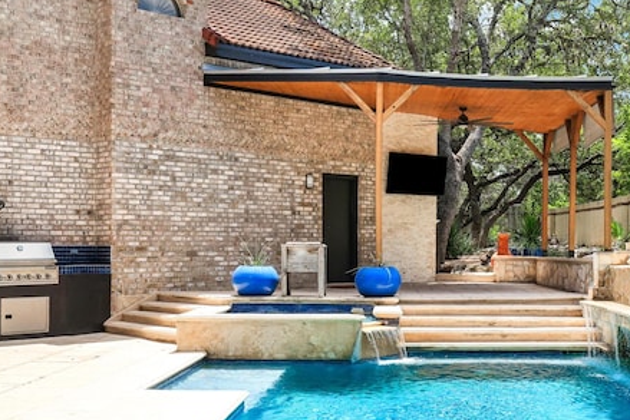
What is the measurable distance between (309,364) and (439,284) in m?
4.99

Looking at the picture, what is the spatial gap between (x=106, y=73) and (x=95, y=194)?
1837mm

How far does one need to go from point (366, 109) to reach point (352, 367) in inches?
158

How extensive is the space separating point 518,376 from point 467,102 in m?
6.01

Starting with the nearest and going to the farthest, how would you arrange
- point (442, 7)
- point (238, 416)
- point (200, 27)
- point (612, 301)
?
1. point (238, 416)
2. point (612, 301)
3. point (200, 27)
4. point (442, 7)

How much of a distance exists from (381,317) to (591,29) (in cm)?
1307

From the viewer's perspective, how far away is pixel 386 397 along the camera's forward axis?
243 inches

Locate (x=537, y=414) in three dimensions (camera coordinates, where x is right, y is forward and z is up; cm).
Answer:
(194, 549, -179)

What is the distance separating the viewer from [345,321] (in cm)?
802

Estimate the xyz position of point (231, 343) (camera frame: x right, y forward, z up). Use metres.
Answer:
(-1.03, 8.06, -1.66)

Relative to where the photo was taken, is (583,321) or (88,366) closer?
(88,366)

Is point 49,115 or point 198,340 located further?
point 49,115

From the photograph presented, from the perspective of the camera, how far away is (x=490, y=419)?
17.6 feet

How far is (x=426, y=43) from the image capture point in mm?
18392

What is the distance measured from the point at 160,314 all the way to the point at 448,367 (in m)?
4.32

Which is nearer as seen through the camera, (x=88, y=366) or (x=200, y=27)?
(x=88, y=366)

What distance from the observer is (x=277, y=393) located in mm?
6379

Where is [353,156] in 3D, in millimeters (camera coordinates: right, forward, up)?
(748, 12450, 1012)

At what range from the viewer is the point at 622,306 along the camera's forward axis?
26.2 feet

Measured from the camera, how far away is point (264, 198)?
450 inches

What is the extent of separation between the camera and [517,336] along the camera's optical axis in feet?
27.3

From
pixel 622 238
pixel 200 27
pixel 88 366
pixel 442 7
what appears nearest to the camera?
pixel 88 366

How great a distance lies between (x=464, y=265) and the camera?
16.2 m
